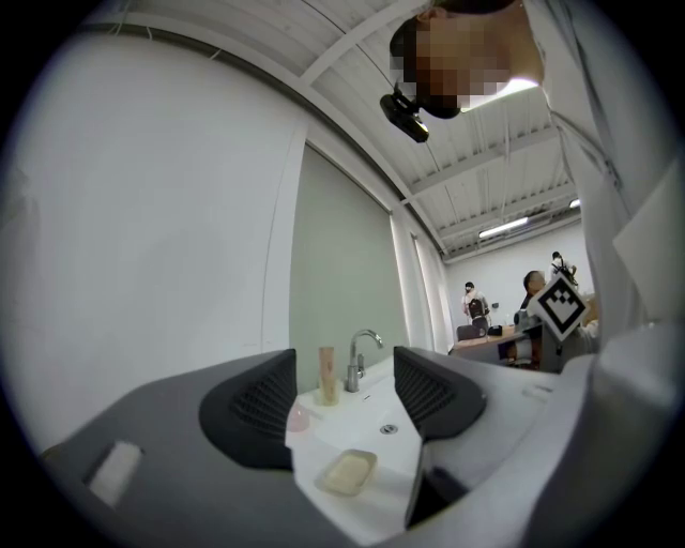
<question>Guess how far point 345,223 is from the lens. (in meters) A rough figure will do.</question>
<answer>About 1.3 m from the camera.</answer>
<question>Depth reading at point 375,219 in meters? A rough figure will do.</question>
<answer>Close to 1.8 m.</answer>
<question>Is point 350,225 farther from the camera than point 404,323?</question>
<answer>No</answer>
